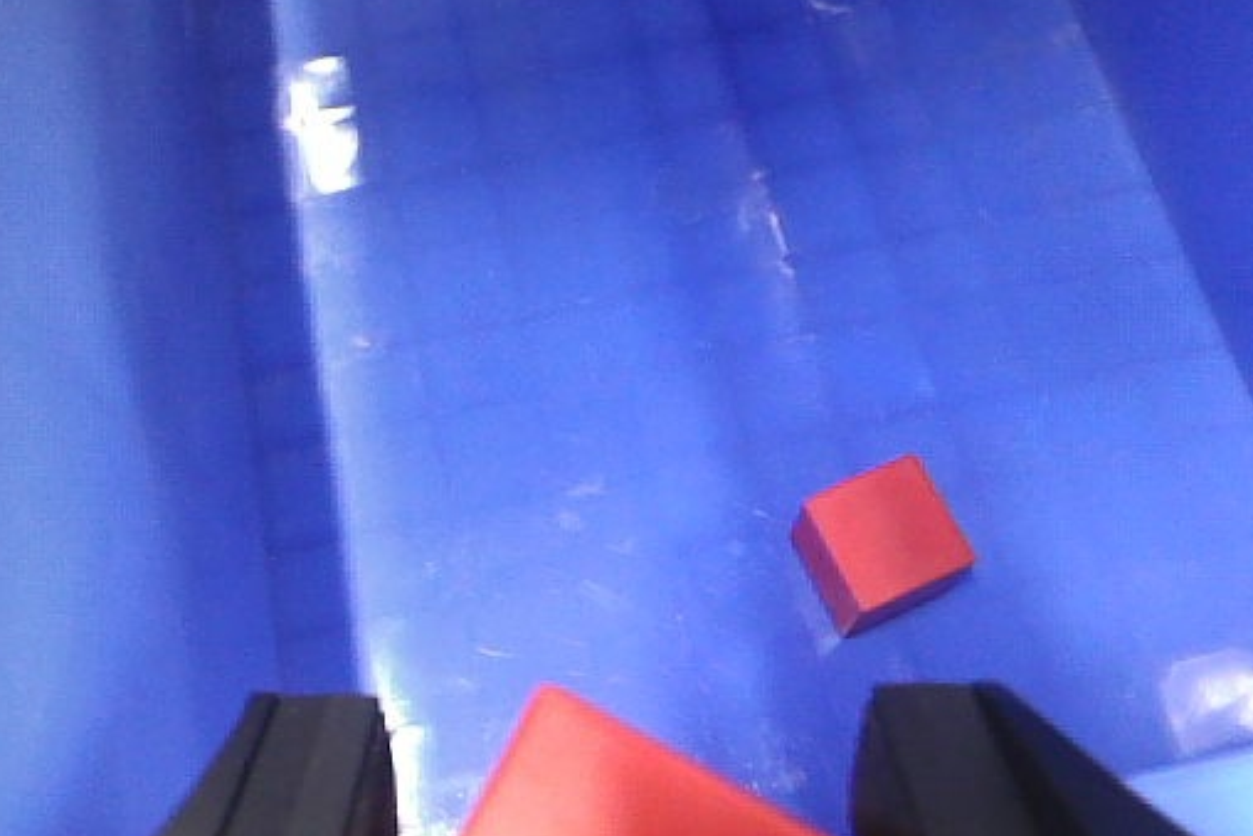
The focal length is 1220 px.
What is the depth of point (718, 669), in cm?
36.1
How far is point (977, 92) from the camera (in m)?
0.432
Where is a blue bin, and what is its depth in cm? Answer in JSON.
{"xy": [386, 289], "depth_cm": 41.0}
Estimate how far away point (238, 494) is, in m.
0.364
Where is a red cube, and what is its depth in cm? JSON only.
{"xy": [879, 541], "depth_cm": 35.2}
